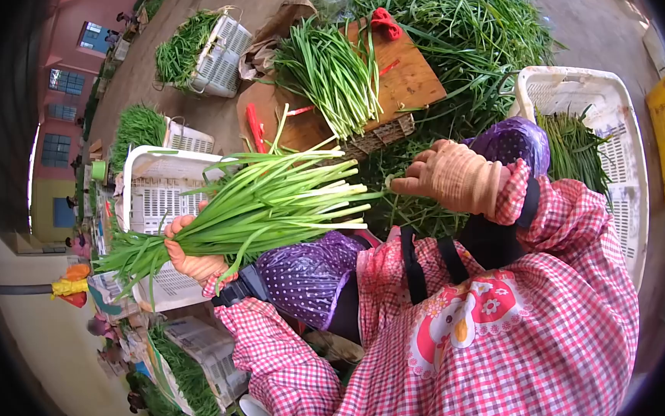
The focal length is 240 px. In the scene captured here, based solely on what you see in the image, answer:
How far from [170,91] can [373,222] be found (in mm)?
1975

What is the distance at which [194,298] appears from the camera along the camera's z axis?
0.606m

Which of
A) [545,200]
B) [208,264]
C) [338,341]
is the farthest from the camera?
[338,341]

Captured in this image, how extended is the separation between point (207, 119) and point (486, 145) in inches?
56.71

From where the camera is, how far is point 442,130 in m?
0.679

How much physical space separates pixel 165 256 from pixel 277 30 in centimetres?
114.4

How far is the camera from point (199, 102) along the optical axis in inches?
50.47

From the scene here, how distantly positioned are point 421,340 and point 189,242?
0.353 m

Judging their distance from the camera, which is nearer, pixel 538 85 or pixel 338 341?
pixel 538 85

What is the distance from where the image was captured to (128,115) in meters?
0.825

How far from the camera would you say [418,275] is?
39.7cm

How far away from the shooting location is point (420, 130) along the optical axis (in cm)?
72.2

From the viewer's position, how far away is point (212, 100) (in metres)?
1.205

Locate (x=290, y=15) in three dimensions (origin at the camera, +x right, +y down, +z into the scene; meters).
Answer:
(-0.203, -0.881, 0.805)

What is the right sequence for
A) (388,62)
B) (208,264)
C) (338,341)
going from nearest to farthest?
(208,264) < (388,62) < (338,341)

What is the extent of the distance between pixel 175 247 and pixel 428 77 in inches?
25.33

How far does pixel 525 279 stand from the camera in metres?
0.206

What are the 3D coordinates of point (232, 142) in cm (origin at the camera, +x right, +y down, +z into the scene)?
(-54.5, -34.8, 115.9)

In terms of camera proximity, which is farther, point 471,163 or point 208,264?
point 208,264

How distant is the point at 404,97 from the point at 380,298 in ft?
1.513

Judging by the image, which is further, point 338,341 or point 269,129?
point 338,341

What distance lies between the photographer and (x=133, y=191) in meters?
0.659

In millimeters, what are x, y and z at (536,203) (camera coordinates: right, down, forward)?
(235, 0, 196)
